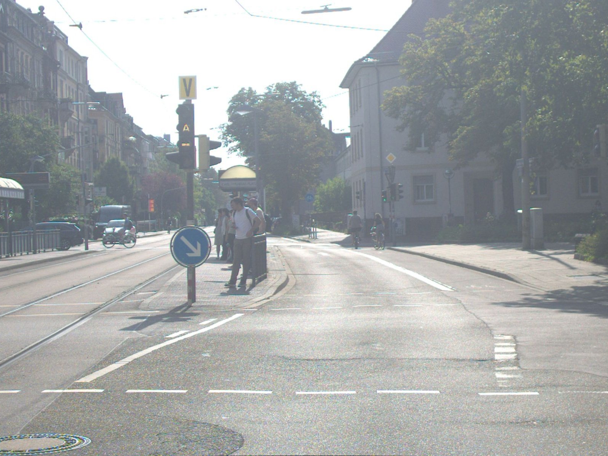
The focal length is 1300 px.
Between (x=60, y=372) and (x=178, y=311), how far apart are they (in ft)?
25.2

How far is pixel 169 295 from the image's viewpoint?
75.8 ft

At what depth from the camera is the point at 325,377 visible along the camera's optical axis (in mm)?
12003

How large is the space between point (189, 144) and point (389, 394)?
448 inches

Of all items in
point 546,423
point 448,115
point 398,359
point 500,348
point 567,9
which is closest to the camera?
point 546,423

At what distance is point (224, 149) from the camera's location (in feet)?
71.4

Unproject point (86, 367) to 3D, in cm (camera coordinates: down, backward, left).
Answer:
(136, -1277, 213)

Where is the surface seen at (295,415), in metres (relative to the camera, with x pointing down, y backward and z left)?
(1.37, -9.55, 0.06)

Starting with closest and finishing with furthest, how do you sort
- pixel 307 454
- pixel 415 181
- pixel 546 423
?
pixel 307 454
pixel 546 423
pixel 415 181

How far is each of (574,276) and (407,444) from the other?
20.9 m

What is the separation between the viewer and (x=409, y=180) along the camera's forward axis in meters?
76.4

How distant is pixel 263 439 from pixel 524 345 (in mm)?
6535

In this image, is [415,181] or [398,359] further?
[415,181]

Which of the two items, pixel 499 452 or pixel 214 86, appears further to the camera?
pixel 214 86

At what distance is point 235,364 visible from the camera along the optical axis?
1296cm

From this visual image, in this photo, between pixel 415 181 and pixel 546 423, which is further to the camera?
pixel 415 181

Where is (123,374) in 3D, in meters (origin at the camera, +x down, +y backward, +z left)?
(1.36, -12.12, 1.68)

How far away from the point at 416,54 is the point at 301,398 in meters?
58.2

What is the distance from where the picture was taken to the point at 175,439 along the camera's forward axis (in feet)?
28.0

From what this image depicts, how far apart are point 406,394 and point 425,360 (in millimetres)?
2543

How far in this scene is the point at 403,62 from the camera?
76.1 m

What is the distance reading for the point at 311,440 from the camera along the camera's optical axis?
8.62m

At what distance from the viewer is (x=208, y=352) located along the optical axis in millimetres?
14108
